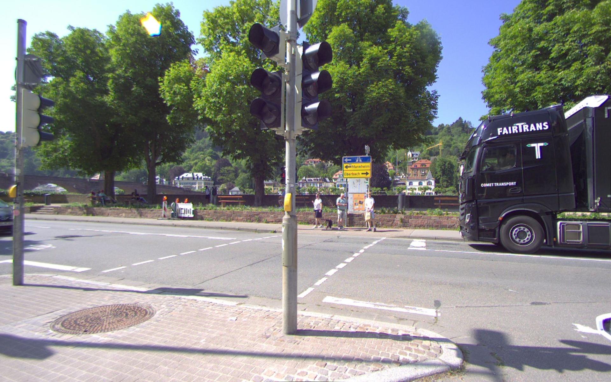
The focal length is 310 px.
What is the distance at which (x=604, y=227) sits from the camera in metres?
8.05

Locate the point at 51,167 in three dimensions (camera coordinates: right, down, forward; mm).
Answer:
(-24599, -2194, 30567)

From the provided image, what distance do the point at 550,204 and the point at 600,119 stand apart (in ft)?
7.86

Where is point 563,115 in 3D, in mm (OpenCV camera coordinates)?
(7833, -2203, 9477)

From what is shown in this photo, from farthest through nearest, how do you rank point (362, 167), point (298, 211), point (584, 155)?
1. point (298, 211)
2. point (362, 167)
3. point (584, 155)

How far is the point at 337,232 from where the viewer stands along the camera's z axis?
45.2ft

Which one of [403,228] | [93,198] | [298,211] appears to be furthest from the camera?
[93,198]

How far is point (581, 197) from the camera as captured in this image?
8464 millimetres

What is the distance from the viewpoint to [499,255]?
787 centimetres

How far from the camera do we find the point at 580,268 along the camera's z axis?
6.36 meters

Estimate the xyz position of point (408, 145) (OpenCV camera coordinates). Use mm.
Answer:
(6355, -2725, 19364)

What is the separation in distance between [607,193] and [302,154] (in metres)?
16.3

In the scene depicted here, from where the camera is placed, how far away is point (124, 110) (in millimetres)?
24356

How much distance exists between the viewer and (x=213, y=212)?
64.5 feet

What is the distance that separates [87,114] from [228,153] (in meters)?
11.2

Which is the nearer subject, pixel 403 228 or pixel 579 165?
pixel 579 165

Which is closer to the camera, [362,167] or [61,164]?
[362,167]

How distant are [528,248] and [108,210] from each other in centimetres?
2542

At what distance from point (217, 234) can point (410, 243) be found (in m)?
6.85

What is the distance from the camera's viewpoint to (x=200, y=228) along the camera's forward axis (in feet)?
48.7

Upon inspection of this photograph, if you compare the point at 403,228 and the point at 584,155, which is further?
the point at 403,228

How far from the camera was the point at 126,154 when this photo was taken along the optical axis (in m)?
32.0

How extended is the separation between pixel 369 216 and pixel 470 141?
6.08m
